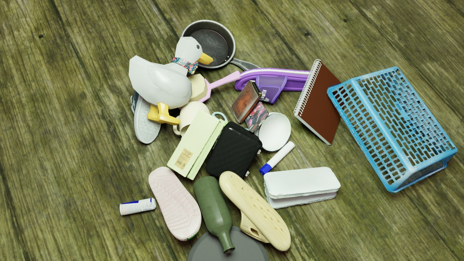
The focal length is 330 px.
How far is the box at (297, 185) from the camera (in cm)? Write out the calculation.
Endpoints: (264, 190), (339, 182)
Real span: about 21.5 cm
Span in the image = sqrt((339 - 264)^2 + (190 - 182)^2) = 75 px
Distance from the camera = focal length * real span / span in the image = 330 * 21.5 / 75 = 94.6 cm
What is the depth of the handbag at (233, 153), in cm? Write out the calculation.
Endpoints: (244, 128), (216, 178)
Real span: about 16.4 cm
Span in the image = sqrt((244 - 216)^2 + (178 - 128)^2) = 57 px
Distance from the camera = focal length * real span / span in the image = 330 * 16.4 / 57 = 94.9 cm
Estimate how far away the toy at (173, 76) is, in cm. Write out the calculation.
Endpoints: (134, 90), (212, 59)
Real span: about 24.1 cm
Span in the image = sqrt((212 - 134)^2 + (90 - 59)^2) = 84 px
Distance from the camera = focal length * real span / span in the image = 330 * 24.1 / 84 = 94.7 cm
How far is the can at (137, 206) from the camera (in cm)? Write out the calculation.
Endpoints: (119, 210), (156, 203)
Real span: about 10.4 cm
Span in the image = sqrt((156 - 119)^2 + (210 - 203)^2) = 38 px
Distance from the camera = focal length * real span / span in the image = 330 * 10.4 / 38 = 90.3 cm
